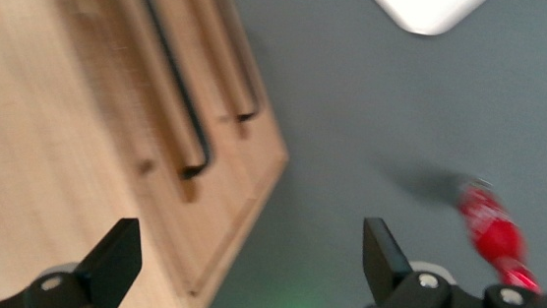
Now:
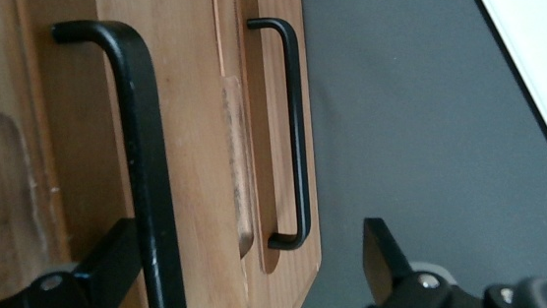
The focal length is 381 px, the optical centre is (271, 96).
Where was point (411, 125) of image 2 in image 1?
[312, 38]
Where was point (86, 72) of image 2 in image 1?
[116, 5]
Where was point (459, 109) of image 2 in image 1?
[336, 18]
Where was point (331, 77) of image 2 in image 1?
[252, 23]
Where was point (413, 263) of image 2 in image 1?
[343, 131]
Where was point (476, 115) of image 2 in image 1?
[347, 18]
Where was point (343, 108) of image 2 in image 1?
[267, 42]
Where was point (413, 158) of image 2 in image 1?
[320, 60]
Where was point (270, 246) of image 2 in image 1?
[238, 123]
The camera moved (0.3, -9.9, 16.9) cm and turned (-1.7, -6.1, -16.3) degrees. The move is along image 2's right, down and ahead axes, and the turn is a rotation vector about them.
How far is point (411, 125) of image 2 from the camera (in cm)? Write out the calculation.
Match in image 1: (312, 38)
Lens distortion: small
Without the rotation = (312, 38) rotated by (1.7, 6.1, 16.3) degrees = (370, 45)
Parallax in y = 45 - 125 = -80 px
Pixels from centre = 45 - 96 = -51 px
Depth = (focal length * move down - pixels from centre * move ahead) / parallax = (381 * (-9.9) - (-51) * 16.9) / (-80) = (-3771.9 - (-861.9)) / (-80) = -2910 / (-80) = 36.4 cm
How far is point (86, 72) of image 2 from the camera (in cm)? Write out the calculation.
Match in image 1: (116, 5)
Lens distortion: small
Without the rotation = (116, 5) rotated by (1.7, 6.1, 16.3) degrees = (192, -37)
Parallax in y = -37 - 72 = -109 px
Pixels from centre = -37 - 96 = -133 px
Depth = (focal length * move down - pixels from centre * move ahead) / parallax = (381 * (-9.9) - (-133) * 16.9) / (-109) = (-3771.9 - (-2247.7)) / (-109) = -1524.2 / (-109) = 14.0 cm
